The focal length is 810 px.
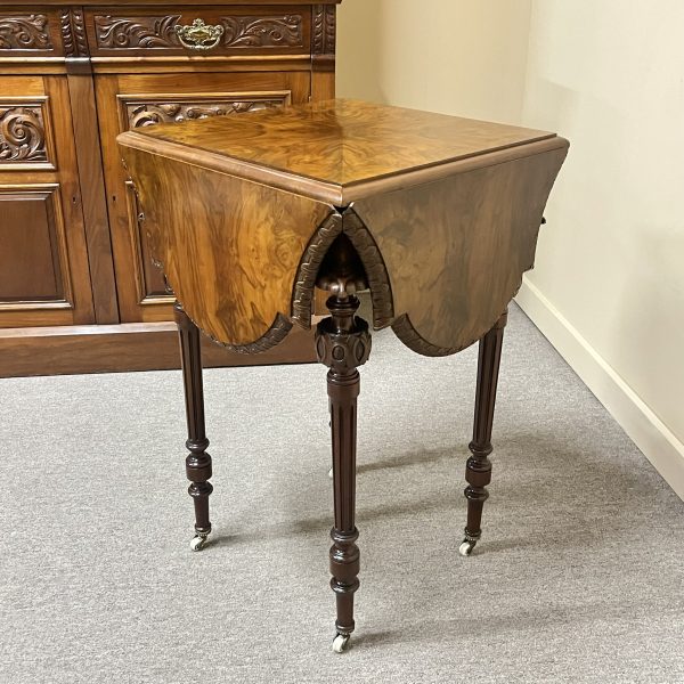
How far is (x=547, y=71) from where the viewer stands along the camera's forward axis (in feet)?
8.71

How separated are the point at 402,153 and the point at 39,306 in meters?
1.51

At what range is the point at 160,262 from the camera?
1.52 meters

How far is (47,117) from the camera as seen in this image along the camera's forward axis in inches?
85.9

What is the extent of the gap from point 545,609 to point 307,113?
3.56 ft

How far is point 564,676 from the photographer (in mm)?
1419

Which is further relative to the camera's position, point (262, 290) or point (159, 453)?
point (159, 453)

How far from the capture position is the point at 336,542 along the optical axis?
4.59 feet

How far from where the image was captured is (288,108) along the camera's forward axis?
1.68 m

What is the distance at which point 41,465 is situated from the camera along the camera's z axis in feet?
6.64

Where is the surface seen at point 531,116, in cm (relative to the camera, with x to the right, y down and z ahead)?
(66, -78, 280)

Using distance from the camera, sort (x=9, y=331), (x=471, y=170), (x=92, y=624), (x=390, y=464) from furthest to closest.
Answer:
(x=9, y=331) → (x=390, y=464) → (x=92, y=624) → (x=471, y=170)

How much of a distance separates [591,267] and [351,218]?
151 cm

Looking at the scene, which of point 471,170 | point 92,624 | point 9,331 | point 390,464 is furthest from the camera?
point 9,331

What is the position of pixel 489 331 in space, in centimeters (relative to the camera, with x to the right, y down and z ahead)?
(28, -2, 152)

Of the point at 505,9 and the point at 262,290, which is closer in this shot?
the point at 262,290

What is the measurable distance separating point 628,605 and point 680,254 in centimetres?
84

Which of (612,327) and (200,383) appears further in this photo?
(612,327)

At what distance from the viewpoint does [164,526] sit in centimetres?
181

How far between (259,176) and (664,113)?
1.24m

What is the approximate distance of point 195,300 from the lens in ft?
4.75

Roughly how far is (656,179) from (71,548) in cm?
163

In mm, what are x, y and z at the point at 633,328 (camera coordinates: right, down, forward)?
(778, -35, 2160)
